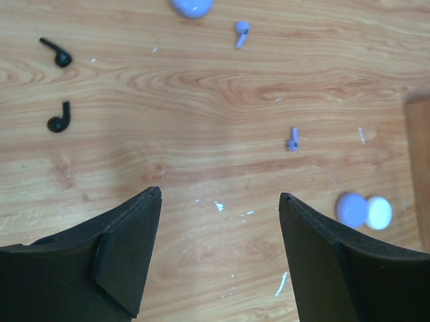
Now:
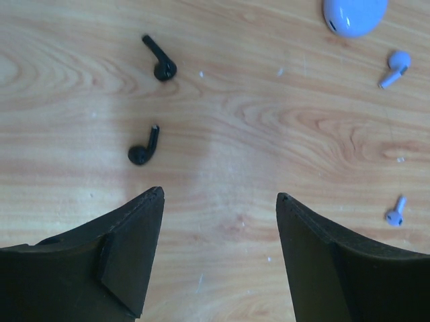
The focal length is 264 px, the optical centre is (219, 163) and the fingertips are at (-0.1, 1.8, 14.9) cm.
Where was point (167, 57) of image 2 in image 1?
[63, 51]
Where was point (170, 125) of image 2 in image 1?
[78, 100]
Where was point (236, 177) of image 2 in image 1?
[144, 133]
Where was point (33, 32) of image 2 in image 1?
out of view
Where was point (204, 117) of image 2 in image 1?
[104, 90]
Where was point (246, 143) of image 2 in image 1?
[145, 105]
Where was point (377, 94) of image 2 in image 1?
[238, 54]
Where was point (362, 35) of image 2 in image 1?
[206, 15]
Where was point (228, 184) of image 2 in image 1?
[139, 140]
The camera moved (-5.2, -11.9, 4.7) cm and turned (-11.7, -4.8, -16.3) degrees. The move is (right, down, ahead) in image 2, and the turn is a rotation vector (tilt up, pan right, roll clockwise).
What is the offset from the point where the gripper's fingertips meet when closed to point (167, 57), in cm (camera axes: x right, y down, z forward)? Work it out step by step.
Match in image 1: (63, 51)
Lens distortion: small
With the camera's turn undone = (63, 51) rotated by (11.7, 4.8, 16.3) degrees = (121, -55)
Disparity in y = -55 - 57 = -112 px
Pixels from centre = -55 - 163 = -218 px
Depth = (focal length * move down - pixels from centre * move ahead) / disparity = (264 * (-11.9) - (-218) * 4.7) / (-112) = (-3141.6 - (-1024.6)) / (-112) = -2117 / (-112) = 18.9 cm
Right of the camera = (x - centre x) * depth / focal length = (167 - 219) * 18.9 / 264 = -3.7 cm
Down from the camera = (y - centre y) * depth / focal length = (57 - 163) * 18.9 / 264 = -7.6 cm
Offset = (right, down, depth) - fingertips = (-3.7, -7.6, 18.9) - (-0.1, 1.8, 14.9) = (-3.6, -9.4, 4.0) cm
Between the fingers? no
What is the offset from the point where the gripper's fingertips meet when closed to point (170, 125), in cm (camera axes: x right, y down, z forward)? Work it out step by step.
Match in image 1: (78, 100)
Lens distortion: small
With the camera's turn undone = (78, 100) rotated by (11.7, 4.8, 16.3) degrees = (126, 7)
Disparity in y = 7 - 125 = -118 px
Pixels from centre = 7 - 163 = -156 px
Depth = (focal length * move down - pixels from centre * move ahead) / disparity = (264 * (-11.9) - (-156) * 4.7) / (-118) = (-3141.6 - (-733.2)) / (-118) = -2408.4 / (-118) = 20.4 cm
Right of the camera = (x - centre x) * depth / focal length = (170 - 219) * 20.4 / 264 = -3.8 cm
Down from the camera = (y - centre y) * depth / focal length = (125 - 163) * 20.4 / 264 = -2.9 cm
Offset = (right, down, depth) - fingertips = (-3.8, -2.9, 20.4) - (-0.1, 1.8, 14.9) = (-3.7, -4.7, 5.5) cm
Between the fingers? no
